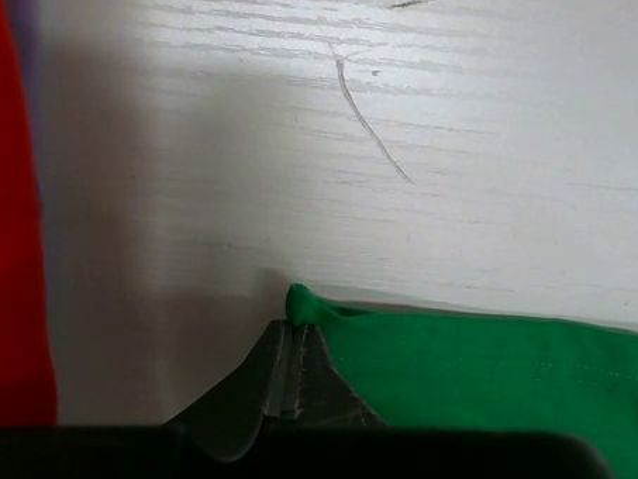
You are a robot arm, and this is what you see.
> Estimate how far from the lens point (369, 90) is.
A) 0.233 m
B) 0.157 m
B) 0.157 m
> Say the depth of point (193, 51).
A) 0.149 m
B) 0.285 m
A) 0.149 m
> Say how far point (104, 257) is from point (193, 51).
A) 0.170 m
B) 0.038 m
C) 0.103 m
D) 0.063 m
D) 0.063 m
